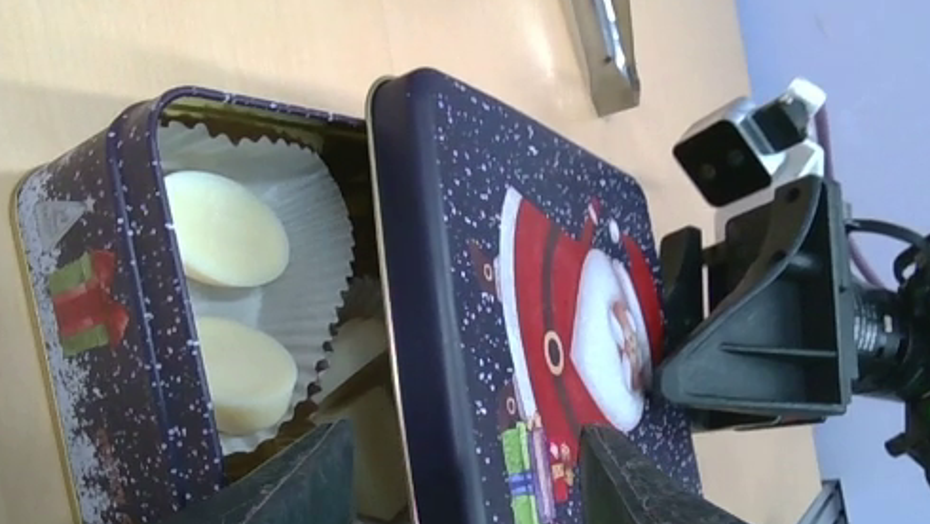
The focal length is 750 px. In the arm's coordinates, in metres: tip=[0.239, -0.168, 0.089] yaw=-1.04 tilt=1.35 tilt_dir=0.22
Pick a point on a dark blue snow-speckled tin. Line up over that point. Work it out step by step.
Dark blue snow-speckled tin: pixel (92, 348)
Where the gripper would land: (220, 477)
Gap right in the picture: about -0.050 m
Gap up in the picture: about 0.018 m
Picture right, in the arm's axes = (cos(yaw), sin(yaw)) = (cos(-1.04), sin(-1.04)) = (0.506, -0.862)
Picture up, in the arm's axes = (-sin(yaw), cos(yaw)) = (0.862, 0.506)
Move = gap right * picture right + gap up * picture up = -0.050 * (0.506, -0.862) + 0.018 * (0.862, 0.506) = (-0.010, 0.052) m
Target = tip + move = (0.239, -0.168) + (-0.010, 0.052) = (0.229, -0.116) m
Length of the move = sqrt((-0.010)^2 + 0.052^2) = 0.053 m
Already lined up (within 0.02 m)? 0.053 >= 0.02, so no
